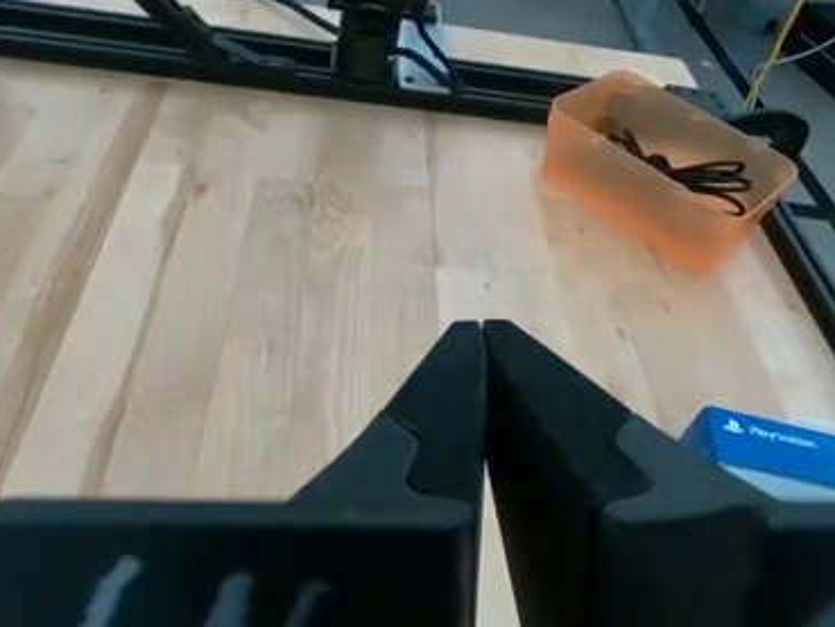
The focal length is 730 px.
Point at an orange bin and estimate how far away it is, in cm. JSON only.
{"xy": [682, 220], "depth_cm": 57.5}
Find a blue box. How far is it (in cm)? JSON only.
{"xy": [802, 465], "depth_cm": 37.8}
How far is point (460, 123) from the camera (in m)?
0.690
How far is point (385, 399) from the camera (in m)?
0.447
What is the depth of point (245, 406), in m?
0.427
